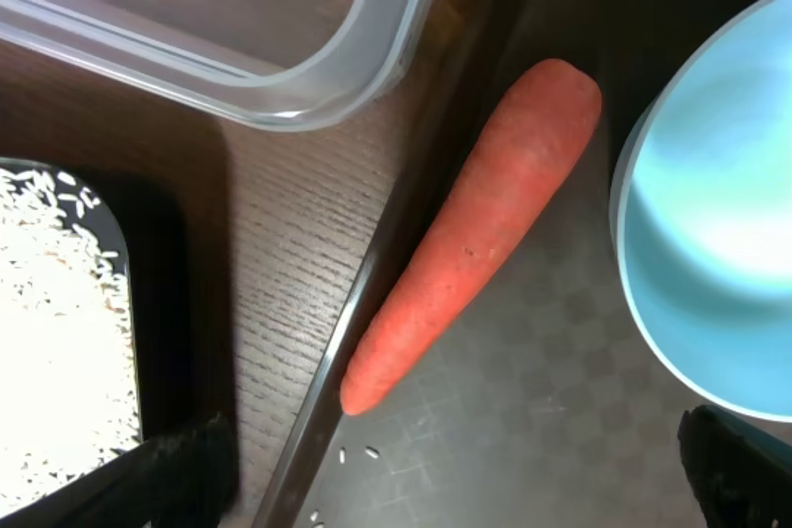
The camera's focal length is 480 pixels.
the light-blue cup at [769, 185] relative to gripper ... Right by 11.0 centimetres; up by 2.4 centimetres; forward by 9.1 centimetres.
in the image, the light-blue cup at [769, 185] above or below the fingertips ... Above.
